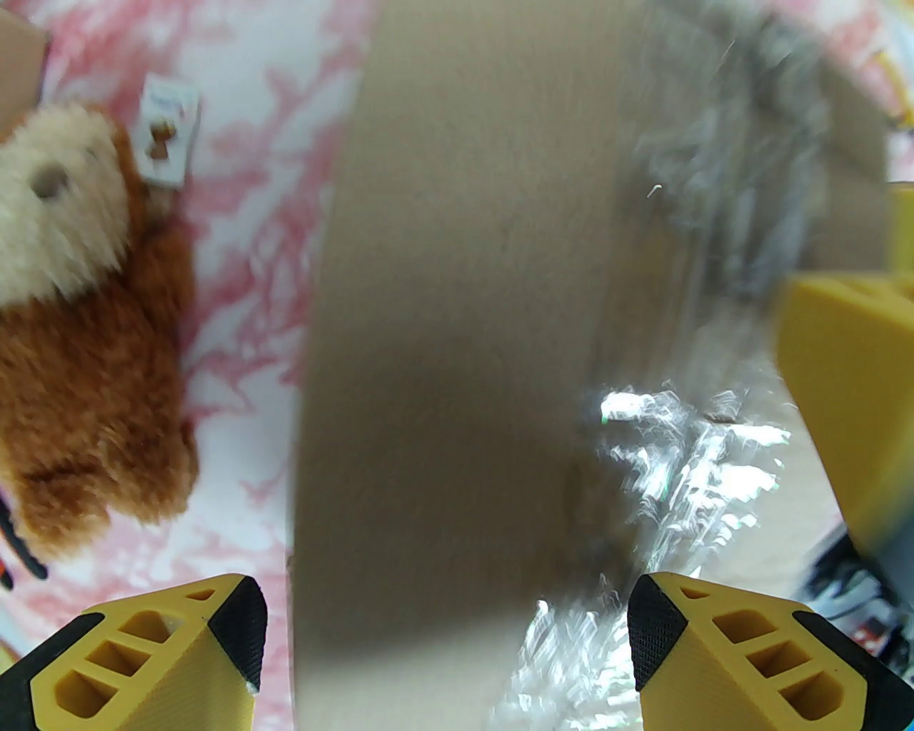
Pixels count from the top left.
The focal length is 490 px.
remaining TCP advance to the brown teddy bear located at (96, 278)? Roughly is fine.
approximately 8 cm
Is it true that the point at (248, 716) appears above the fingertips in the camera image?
no
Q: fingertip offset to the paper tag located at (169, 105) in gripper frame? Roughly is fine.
12 cm left; 12 cm up; 15 cm forward
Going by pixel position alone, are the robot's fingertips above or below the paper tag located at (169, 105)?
below
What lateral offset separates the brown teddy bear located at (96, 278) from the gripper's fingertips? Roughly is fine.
12 cm left
